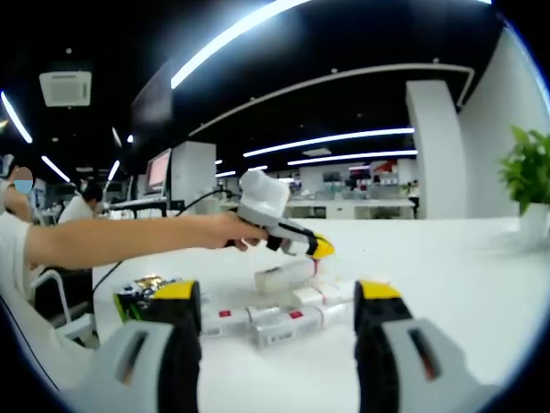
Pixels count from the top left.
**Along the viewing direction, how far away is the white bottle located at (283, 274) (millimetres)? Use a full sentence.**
The z-distance from the camera to the white bottle located at (283, 274) is 291 millimetres.

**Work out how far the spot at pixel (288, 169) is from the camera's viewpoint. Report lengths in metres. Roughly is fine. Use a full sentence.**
Along the camera's viewing axis, the spot at pixel (288, 169) is 5.08 metres out.

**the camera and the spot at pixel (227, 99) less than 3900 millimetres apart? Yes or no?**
Yes.

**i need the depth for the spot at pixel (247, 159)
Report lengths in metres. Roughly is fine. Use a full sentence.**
From where the picture was taken, the spot at pixel (247, 159) is about 5.23 metres away.

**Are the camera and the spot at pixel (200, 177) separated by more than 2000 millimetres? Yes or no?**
Yes.

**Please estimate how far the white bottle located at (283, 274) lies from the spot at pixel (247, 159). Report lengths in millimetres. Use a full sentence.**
The Euclidean distance from the white bottle located at (283, 274) to the spot at pixel (247, 159) measures 5217 millimetres.

